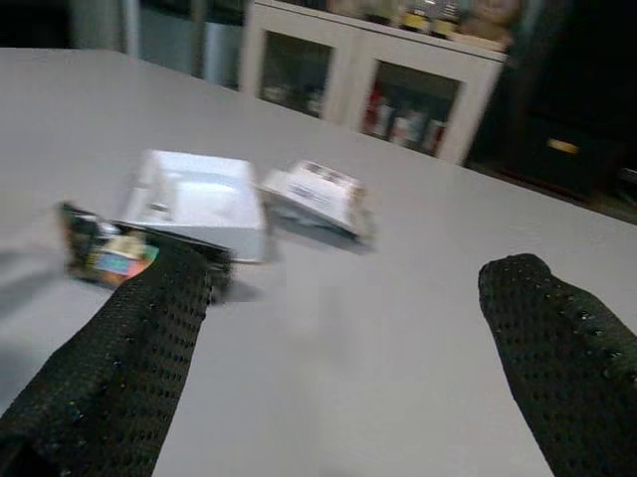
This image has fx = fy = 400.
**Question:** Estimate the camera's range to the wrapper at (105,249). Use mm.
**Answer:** 258 mm

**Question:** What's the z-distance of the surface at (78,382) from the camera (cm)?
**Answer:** 5.5 cm

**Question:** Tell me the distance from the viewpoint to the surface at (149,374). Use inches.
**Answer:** 2.7 in

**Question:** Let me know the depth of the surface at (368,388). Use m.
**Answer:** 0.238 m

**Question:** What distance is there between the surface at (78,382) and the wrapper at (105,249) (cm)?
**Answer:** 22.8 cm

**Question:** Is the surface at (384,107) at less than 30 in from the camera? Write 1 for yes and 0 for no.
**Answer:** 0

